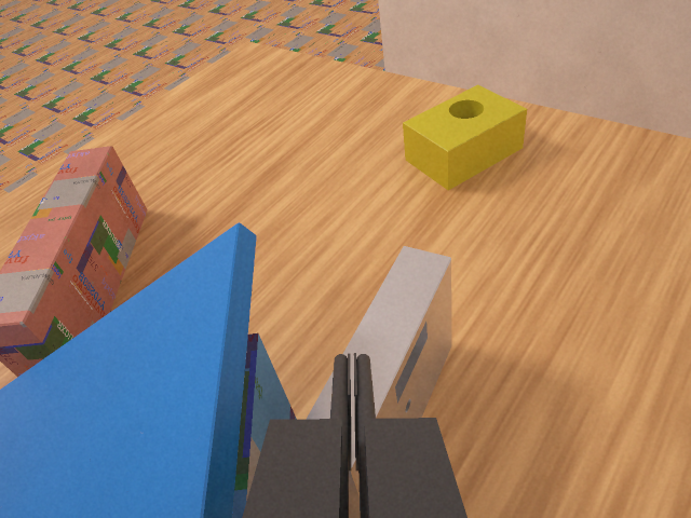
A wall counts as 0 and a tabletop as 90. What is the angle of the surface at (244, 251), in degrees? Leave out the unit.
30
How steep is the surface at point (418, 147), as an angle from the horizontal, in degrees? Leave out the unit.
90
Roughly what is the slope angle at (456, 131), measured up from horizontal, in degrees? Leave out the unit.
0
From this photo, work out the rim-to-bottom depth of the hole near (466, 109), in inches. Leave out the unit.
0.5
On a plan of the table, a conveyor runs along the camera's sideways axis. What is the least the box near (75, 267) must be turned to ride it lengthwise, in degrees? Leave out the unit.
89
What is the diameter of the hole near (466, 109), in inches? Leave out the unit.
0.9
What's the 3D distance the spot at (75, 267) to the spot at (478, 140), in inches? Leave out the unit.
9.6
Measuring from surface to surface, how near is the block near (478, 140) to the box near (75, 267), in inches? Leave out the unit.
7.2
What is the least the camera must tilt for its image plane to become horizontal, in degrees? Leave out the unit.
44
